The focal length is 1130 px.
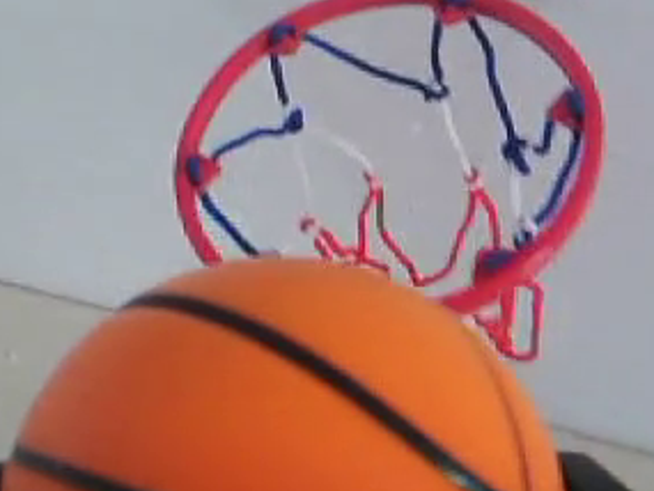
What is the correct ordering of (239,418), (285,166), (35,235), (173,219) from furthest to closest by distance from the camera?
(35,235)
(173,219)
(285,166)
(239,418)

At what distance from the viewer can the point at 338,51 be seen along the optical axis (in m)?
0.323

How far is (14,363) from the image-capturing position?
20.80 inches

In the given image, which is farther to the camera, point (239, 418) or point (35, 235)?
point (35, 235)

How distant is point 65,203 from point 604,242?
23.1 cm

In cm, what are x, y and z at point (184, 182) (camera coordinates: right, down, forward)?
(-3.4, -1.5, 26.7)

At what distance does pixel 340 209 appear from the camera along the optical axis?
401 millimetres

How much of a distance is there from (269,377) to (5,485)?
29 mm

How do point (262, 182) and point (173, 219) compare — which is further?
point (173, 219)

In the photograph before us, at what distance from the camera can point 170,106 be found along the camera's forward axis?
399 millimetres

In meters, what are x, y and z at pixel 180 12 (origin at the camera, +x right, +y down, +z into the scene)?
(-0.047, -0.075, 0.362)

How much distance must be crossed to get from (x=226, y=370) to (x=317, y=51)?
0.824 feet

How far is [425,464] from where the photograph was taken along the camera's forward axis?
0.093 m

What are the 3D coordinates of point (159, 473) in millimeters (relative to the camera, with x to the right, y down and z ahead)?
(-14, 19, 92)

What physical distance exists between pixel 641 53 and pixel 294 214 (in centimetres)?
15.3

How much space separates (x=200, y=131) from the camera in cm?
27.8

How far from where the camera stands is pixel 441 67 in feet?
1.052

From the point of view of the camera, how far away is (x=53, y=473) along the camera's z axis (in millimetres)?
98

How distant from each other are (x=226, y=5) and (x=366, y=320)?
26.5cm

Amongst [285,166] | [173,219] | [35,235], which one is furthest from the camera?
[35,235]

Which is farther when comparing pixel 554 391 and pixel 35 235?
pixel 35 235

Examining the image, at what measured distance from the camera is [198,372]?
9.6cm
